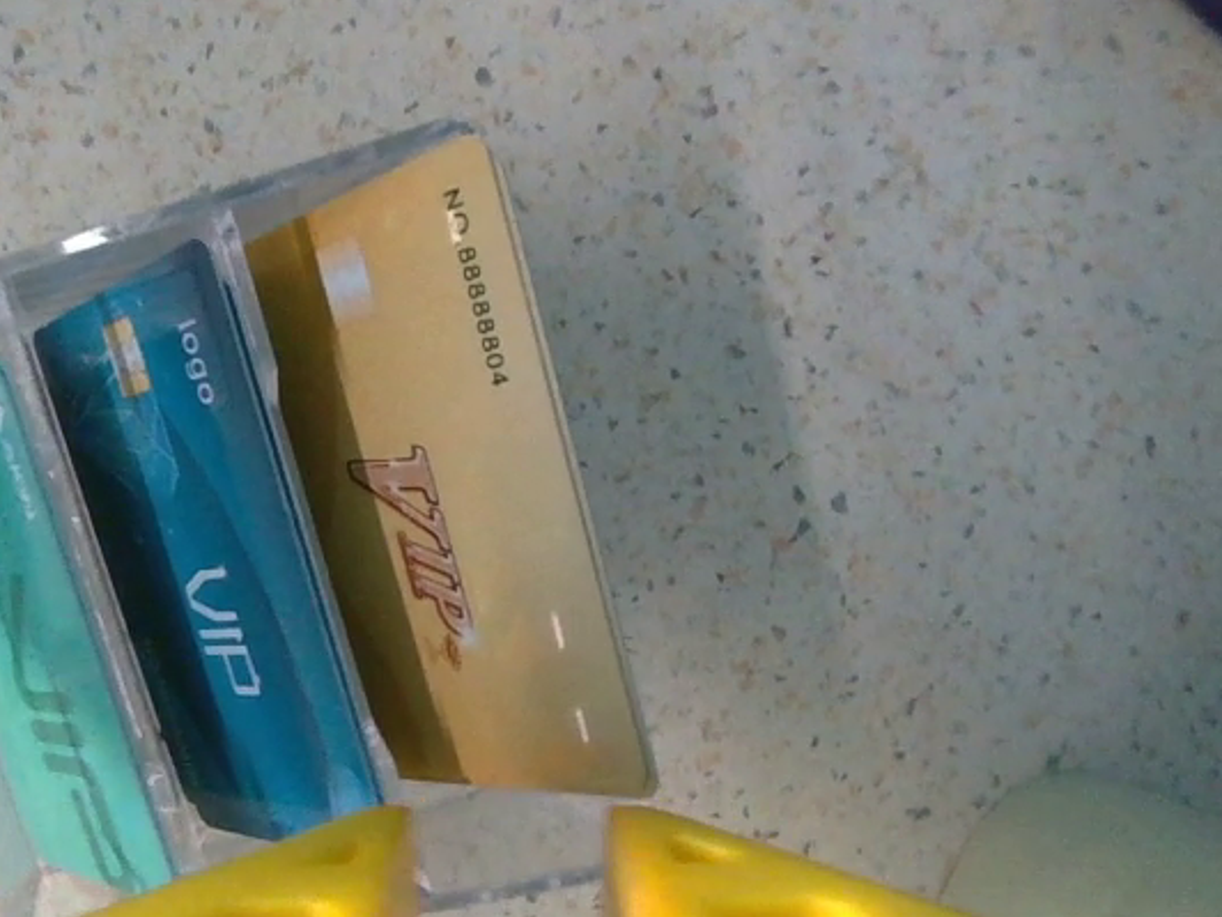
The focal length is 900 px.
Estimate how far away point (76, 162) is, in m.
0.17
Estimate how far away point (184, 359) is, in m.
0.12
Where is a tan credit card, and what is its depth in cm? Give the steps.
Pixel: (426, 421)
Endpoints: (365, 186), (519, 787)
Apparent span = √((519 - 365)² + (787 - 186)²) = 620 px
Real span ≈ 8.5 cm
Distance = focal length · real span / apparent span = 900 · 8.5 / 620 = 12.3 cm
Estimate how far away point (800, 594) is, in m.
0.19
